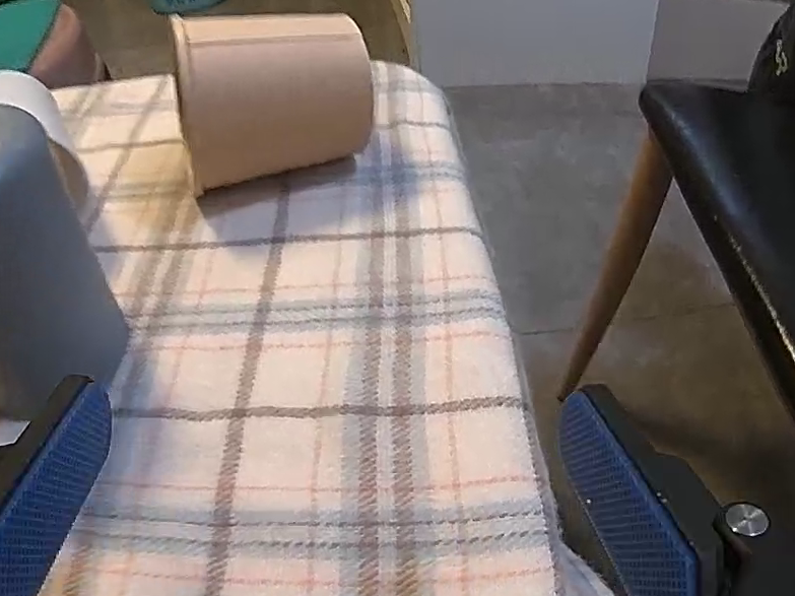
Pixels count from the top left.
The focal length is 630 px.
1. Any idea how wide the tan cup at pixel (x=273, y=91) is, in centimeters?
~8.8 centimeters
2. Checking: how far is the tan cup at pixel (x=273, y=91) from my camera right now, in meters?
~0.272 meters
